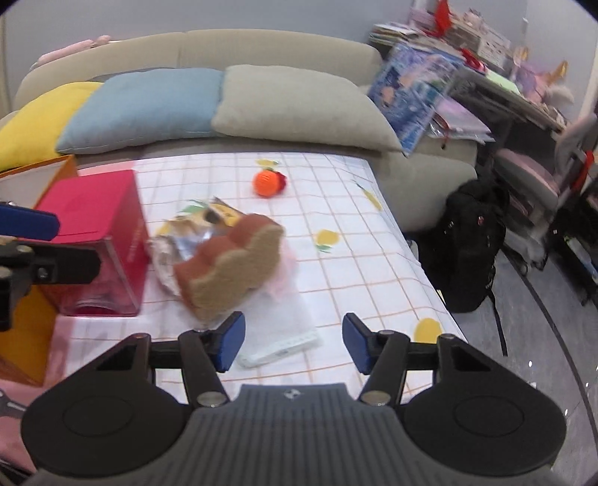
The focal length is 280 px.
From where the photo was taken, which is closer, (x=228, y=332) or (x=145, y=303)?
(x=228, y=332)

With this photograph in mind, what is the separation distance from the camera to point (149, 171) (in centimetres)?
47.4

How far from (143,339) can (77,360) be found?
24.5 centimetres

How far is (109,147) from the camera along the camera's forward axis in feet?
1.702

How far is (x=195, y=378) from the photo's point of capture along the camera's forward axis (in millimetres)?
65

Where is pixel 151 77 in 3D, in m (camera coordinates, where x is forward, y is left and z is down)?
(0.607, 0.406, -0.496)

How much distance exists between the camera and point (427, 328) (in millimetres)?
311

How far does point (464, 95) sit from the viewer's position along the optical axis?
0.910m

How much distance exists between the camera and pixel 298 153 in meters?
0.592

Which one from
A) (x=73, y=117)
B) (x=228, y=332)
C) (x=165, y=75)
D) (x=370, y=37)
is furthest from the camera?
(x=370, y=37)

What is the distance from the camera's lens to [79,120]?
0.469 meters

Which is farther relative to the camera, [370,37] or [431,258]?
[370,37]

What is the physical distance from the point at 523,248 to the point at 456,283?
27.19 inches

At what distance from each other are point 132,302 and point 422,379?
326 mm

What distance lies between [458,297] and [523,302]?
48.2 centimetres

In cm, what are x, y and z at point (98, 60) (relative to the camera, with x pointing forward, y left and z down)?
(81.4, 90.4, -88.3)

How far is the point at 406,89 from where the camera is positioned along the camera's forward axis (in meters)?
0.670

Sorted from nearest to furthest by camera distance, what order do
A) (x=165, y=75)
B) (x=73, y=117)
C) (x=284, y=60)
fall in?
1. (x=73, y=117)
2. (x=165, y=75)
3. (x=284, y=60)

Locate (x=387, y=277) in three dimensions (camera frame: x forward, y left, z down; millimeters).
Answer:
(363, -126, 34)

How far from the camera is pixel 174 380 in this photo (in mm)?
234

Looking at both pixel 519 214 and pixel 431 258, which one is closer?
pixel 431 258

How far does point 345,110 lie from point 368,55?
32.77 inches

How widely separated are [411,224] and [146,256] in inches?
30.23
